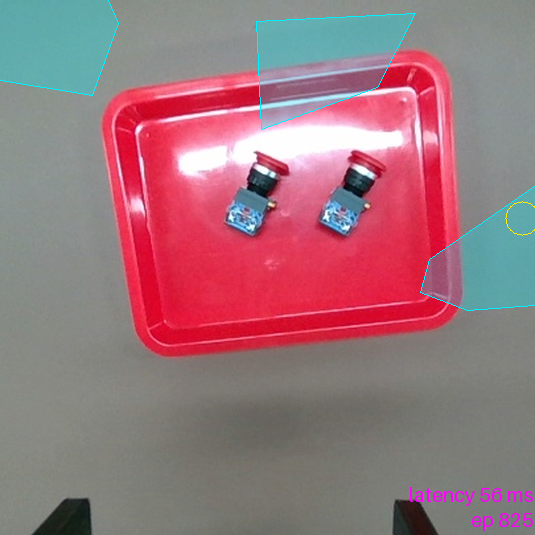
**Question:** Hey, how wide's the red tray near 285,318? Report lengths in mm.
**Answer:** Maybe 329 mm.

